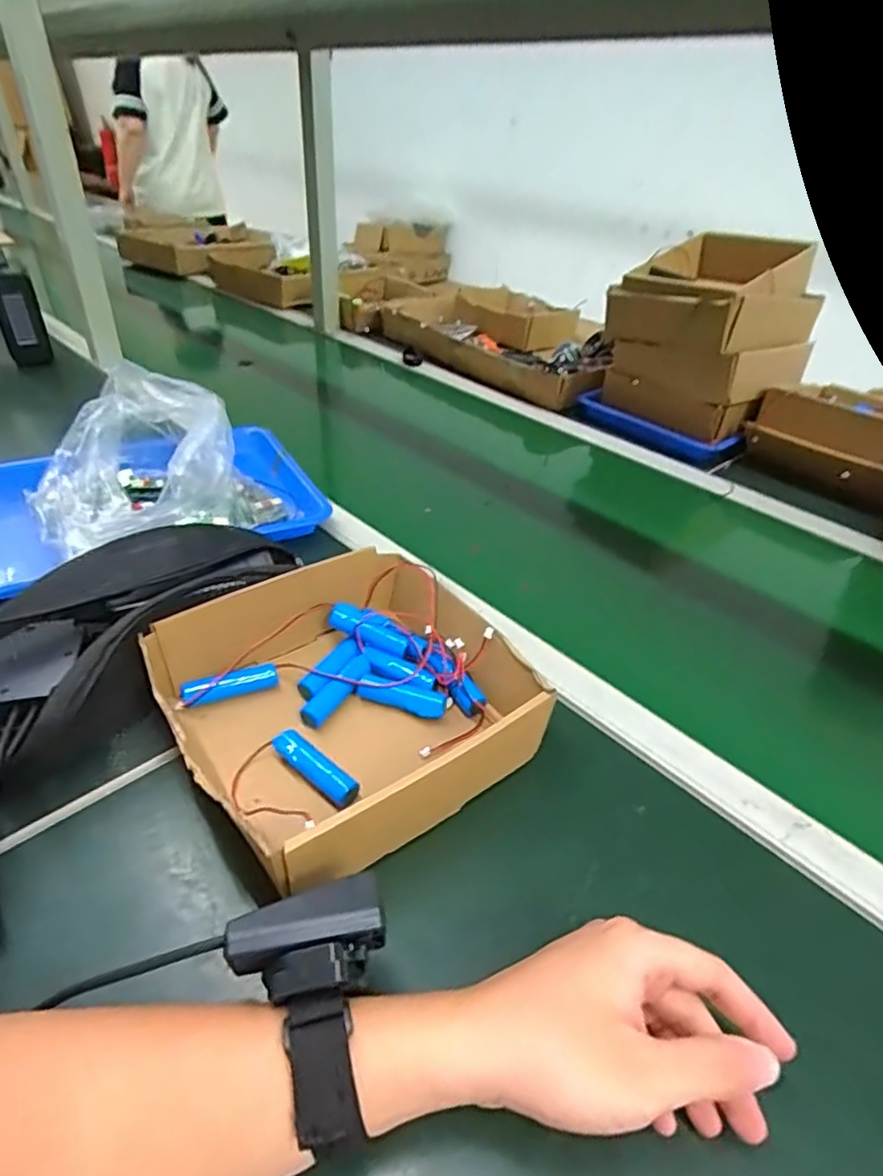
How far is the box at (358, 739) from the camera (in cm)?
44.1
